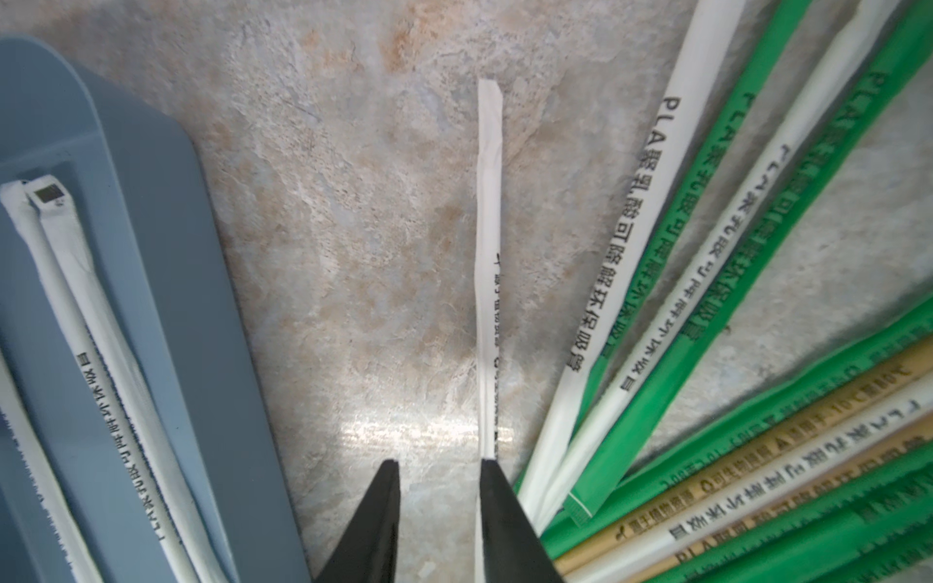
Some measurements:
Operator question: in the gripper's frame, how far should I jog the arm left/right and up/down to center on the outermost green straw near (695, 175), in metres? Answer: 0.080 metres right, then 0.072 metres up
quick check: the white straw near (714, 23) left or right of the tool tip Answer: right
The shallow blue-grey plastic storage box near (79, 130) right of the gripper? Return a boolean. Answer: false
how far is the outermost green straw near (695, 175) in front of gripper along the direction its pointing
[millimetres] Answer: 51 millimetres
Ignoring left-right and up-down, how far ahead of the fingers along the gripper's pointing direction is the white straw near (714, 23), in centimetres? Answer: 6.4 centimetres
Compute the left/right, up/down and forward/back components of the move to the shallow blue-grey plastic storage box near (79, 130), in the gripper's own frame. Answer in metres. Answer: 0.154 metres left, then 0.083 metres up, then 0.083 metres forward
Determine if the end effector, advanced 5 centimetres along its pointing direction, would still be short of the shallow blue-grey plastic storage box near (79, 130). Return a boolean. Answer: true
